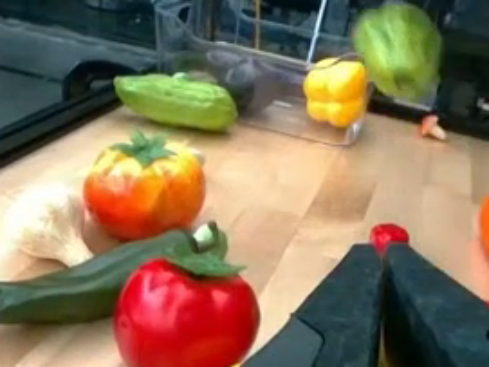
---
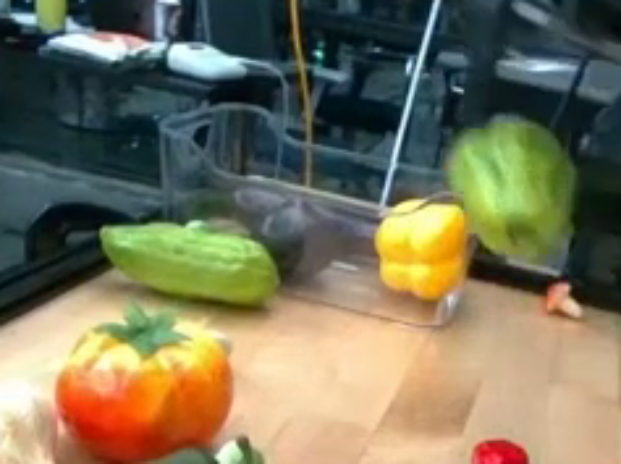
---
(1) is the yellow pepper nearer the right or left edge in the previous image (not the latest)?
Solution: Right.
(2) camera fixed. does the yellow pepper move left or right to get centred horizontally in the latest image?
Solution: Left.
